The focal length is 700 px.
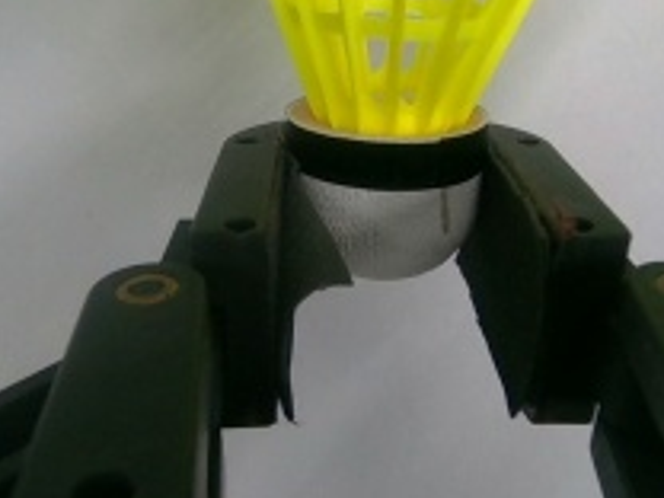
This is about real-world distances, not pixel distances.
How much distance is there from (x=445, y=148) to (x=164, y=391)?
42 mm

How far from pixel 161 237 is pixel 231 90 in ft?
0.103

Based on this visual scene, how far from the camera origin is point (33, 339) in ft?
0.437

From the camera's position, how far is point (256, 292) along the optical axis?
76 millimetres

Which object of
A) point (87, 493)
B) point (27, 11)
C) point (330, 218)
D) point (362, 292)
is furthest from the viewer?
point (362, 292)

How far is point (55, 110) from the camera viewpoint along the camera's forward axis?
0.126 m

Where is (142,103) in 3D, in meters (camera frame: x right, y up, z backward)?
(-0.035, 0.027, -0.129)

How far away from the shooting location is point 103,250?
133 millimetres

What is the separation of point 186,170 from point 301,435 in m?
0.061

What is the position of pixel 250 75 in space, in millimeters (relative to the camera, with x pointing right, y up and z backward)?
(-16, 33, -132)

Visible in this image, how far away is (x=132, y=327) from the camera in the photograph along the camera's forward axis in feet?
0.228

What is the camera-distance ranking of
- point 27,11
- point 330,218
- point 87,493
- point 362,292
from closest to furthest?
point 87,493 → point 330,218 → point 27,11 → point 362,292

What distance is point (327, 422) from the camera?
14.9cm

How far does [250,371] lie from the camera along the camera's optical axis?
80 millimetres

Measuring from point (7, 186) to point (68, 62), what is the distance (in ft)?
0.083

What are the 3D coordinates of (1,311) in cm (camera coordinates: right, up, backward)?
(-6.2, -1.2, -13.1)

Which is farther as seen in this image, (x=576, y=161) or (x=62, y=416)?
(x=576, y=161)

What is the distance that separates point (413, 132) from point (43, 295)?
85mm

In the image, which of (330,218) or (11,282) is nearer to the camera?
(330,218)

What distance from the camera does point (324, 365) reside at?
14.7cm

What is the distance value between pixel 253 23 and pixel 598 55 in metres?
0.074

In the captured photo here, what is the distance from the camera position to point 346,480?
6.02 inches

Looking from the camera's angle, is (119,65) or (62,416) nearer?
(62,416)
